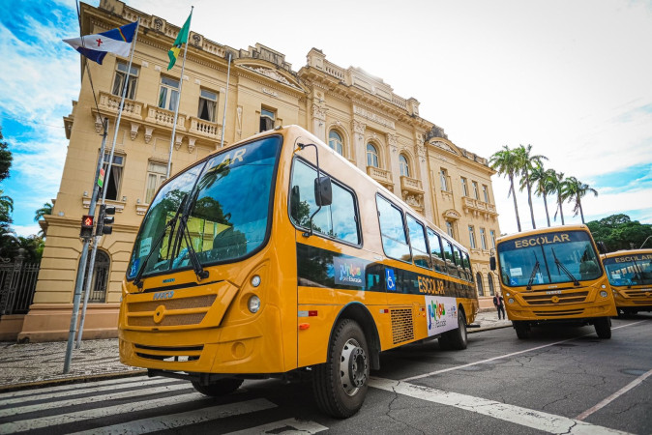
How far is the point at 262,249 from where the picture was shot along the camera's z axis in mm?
2744

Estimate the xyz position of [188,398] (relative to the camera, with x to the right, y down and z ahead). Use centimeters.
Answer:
(-191, 251, 416)

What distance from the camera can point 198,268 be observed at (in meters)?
2.89

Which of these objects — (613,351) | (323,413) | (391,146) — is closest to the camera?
(323,413)

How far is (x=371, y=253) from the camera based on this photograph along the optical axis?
439cm

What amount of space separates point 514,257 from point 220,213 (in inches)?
369

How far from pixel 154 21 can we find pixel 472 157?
29187mm

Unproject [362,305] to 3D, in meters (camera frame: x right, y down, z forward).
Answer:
(0.46, 1.12, 3.81)

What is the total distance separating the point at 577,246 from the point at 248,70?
1723 centimetres

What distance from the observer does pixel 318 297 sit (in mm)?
3141

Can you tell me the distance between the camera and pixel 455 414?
3211mm

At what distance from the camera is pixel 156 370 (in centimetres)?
311

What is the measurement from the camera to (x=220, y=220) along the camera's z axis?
3225 millimetres

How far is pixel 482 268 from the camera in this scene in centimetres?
2694

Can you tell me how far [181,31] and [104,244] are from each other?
31.9ft

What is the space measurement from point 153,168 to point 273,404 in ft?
44.7

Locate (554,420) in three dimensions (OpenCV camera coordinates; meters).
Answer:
(2.23, 1.99, 2.94)

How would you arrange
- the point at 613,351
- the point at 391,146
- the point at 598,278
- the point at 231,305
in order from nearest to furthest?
the point at 231,305 < the point at 613,351 < the point at 598,278 < the point at 391,146

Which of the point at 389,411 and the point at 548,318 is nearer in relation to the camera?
the point at 389,411

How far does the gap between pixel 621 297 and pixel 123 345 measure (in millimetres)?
19918

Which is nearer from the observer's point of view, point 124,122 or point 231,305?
point 231,305

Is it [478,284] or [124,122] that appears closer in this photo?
[124,122]

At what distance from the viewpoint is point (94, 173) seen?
41.5 feet
